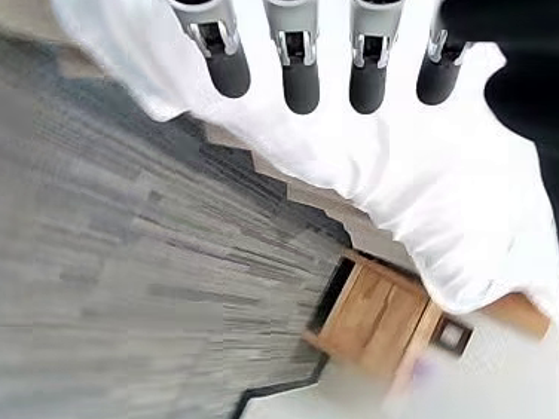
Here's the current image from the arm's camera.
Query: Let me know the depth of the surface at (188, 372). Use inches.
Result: 45.0 in
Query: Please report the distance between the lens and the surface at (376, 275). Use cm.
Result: 146.7 cm
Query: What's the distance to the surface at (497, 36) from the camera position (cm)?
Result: 6.6 cm
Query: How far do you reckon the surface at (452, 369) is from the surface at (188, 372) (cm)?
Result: 93.3 cm
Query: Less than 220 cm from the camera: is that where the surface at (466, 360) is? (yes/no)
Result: yes
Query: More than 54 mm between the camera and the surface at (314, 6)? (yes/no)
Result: yes
